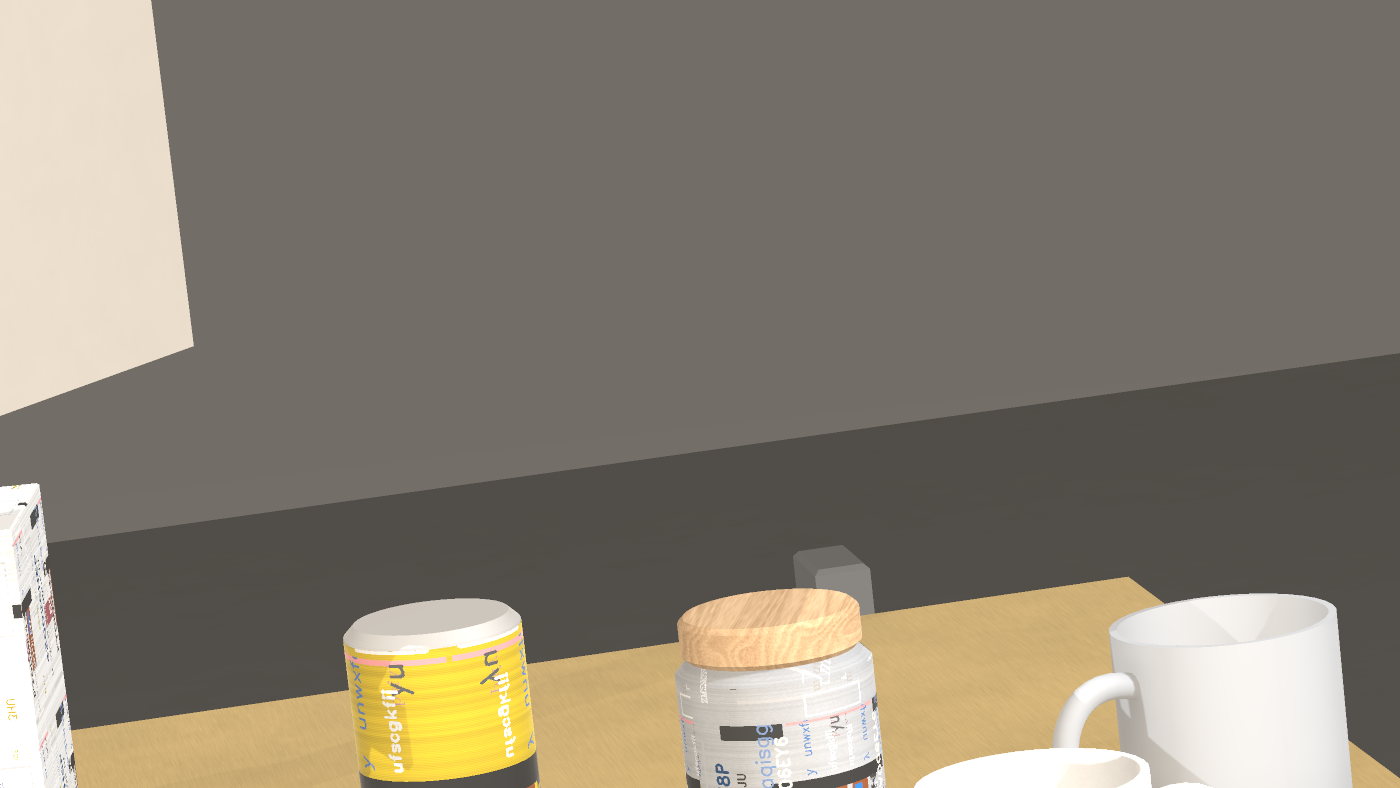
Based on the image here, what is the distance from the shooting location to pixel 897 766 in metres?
2.524

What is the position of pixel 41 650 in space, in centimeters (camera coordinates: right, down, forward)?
(-24.3, 9.5, 231.8)

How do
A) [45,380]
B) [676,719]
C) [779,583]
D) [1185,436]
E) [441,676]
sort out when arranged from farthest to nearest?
[45,380] → [1185,436] → [779,583] → [676,719] → [441,676]

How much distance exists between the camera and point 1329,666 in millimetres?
2314

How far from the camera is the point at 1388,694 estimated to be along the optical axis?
5322mm

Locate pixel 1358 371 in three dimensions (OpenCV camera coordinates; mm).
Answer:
(712, -24, 6782)

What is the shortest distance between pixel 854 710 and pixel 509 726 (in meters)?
0.182

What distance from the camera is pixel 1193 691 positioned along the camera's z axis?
2298mm

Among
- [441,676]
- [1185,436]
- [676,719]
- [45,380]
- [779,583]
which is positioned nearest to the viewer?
[441,676]

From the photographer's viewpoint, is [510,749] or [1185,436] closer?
[510,749]

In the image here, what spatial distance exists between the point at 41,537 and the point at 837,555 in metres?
2.397

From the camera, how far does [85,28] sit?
7583mm

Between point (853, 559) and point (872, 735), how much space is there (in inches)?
99.23

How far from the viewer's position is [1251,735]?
7.539 feet

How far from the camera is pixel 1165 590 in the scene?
5.814m

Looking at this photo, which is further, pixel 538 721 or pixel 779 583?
pixel 779 583

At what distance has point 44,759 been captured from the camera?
2297mm

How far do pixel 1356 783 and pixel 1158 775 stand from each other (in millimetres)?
134

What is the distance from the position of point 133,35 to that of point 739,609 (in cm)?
555.1

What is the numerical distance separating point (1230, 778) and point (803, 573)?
95.34 inches

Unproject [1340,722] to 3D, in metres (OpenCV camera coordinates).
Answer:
(0.237, 0.122, 2.323)

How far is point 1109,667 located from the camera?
8.712 feet

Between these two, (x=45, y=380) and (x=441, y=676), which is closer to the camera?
(x=441, y=676)
